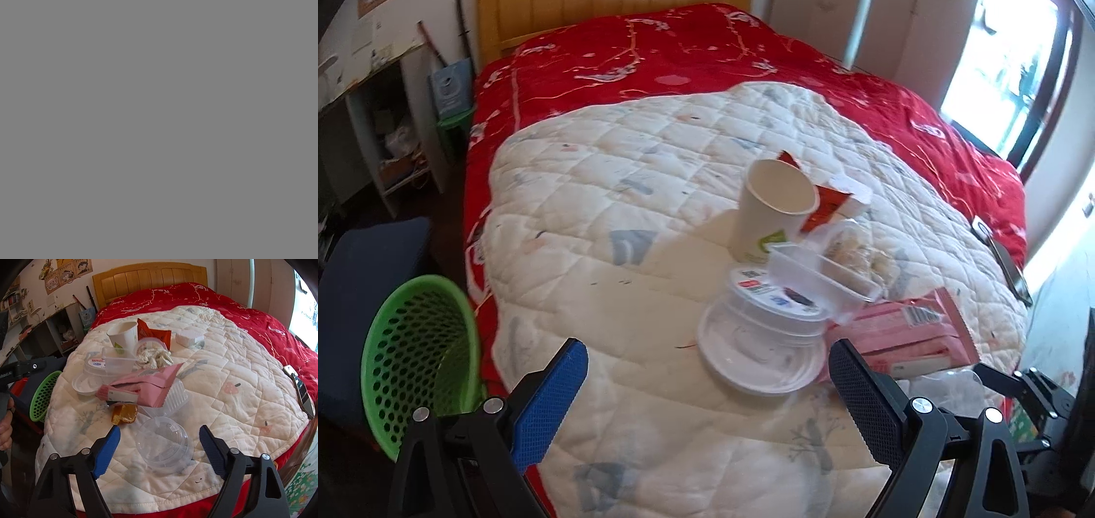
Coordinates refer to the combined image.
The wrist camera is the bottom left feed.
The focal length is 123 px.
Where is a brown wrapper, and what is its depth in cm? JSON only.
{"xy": [125, 413], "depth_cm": 16.4}
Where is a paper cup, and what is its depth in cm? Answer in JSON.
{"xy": [123, 338], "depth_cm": 22.1}
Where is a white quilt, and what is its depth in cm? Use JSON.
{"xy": [228, 382], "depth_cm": 18.1}
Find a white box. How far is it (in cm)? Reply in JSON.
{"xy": [189, 338], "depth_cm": 27.3}
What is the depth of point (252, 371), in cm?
21.5
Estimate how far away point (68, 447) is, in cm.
13.8
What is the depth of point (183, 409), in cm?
16.9
